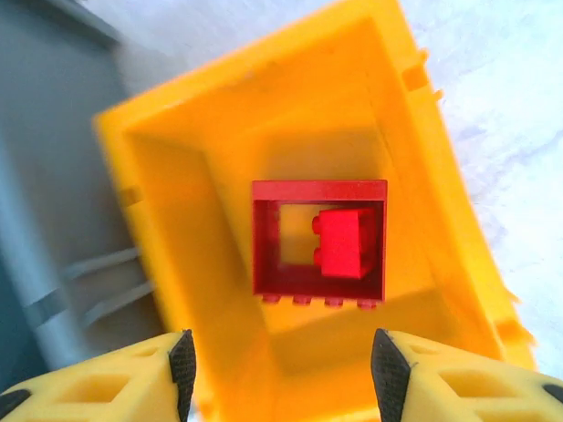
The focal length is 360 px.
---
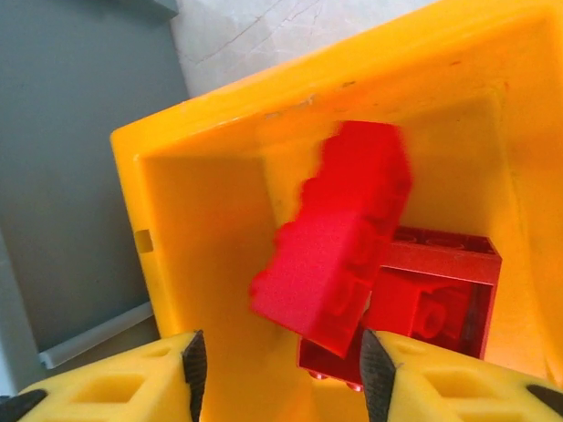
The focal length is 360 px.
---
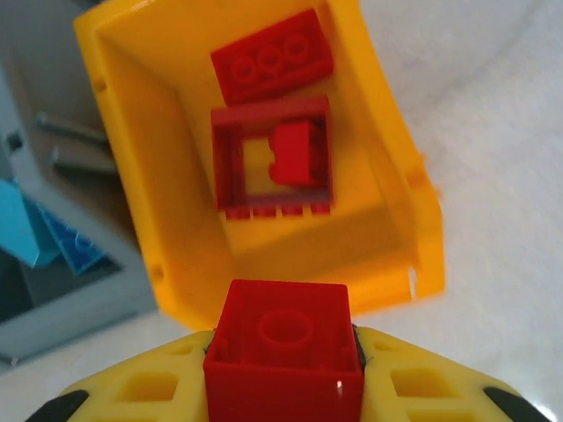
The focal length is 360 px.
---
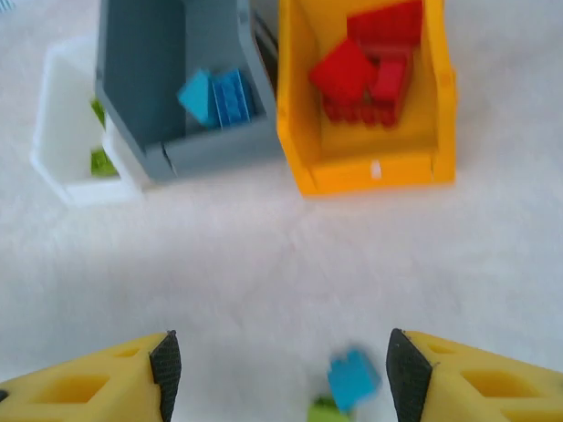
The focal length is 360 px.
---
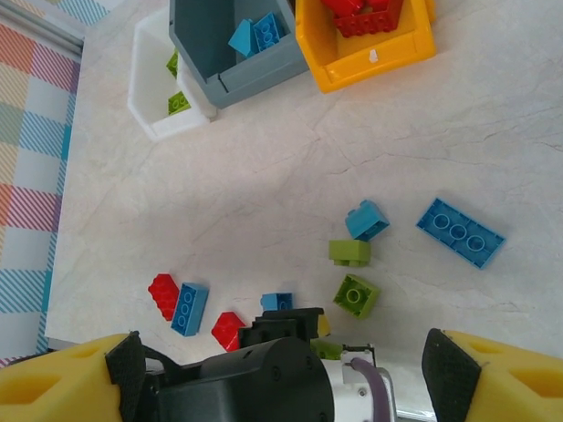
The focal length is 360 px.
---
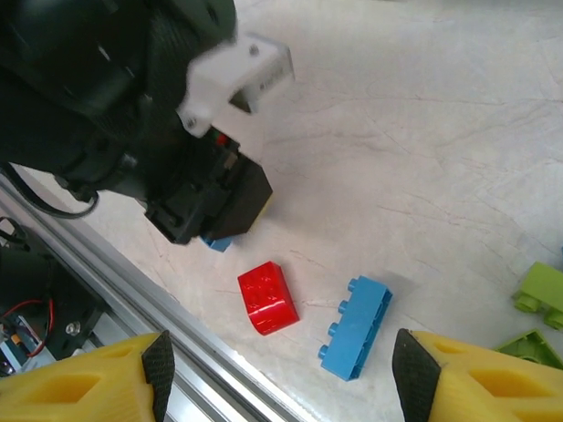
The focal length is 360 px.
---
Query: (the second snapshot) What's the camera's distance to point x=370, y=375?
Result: 8.4 cm
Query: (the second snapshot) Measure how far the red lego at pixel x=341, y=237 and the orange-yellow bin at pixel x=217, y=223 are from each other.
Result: 4.7 cm
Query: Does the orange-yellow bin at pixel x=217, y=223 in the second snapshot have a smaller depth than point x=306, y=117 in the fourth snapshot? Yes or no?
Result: yes
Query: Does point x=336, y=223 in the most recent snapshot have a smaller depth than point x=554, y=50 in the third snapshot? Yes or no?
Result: no
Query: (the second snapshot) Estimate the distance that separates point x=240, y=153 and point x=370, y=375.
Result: 9.3 cm
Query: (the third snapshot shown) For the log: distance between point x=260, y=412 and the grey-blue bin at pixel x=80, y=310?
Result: 15.2 cm
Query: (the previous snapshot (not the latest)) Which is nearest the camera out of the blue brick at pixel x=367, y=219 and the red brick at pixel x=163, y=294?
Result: the blue brick
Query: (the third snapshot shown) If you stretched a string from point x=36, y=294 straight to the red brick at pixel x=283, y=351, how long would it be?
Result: 25.6 cm
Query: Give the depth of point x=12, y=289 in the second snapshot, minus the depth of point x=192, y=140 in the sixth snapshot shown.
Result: -11.9 cm
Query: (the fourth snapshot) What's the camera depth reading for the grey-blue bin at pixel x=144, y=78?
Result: 35.2 cm
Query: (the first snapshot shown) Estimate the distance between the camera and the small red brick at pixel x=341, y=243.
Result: 16.7 cm
